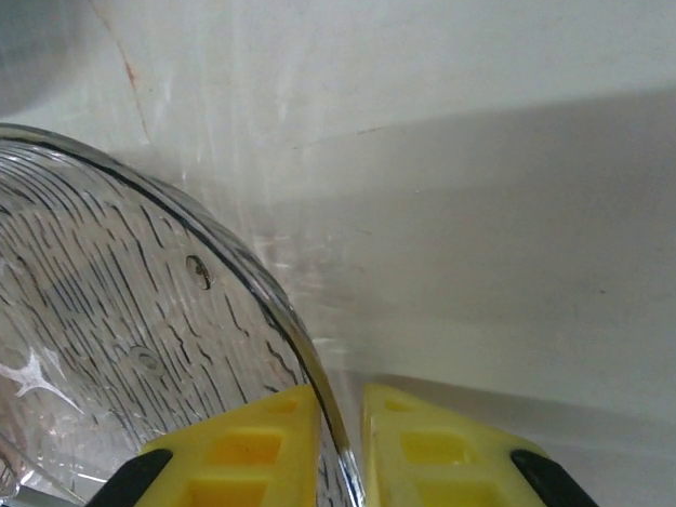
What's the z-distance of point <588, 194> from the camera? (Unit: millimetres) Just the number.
61
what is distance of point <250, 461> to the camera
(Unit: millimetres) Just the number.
72
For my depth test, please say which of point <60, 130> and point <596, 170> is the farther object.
point <60, 130>
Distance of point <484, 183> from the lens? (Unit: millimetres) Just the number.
66
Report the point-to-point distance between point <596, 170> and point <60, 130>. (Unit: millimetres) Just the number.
105
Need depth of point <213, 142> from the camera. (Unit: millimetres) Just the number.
80
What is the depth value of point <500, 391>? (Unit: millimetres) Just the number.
84
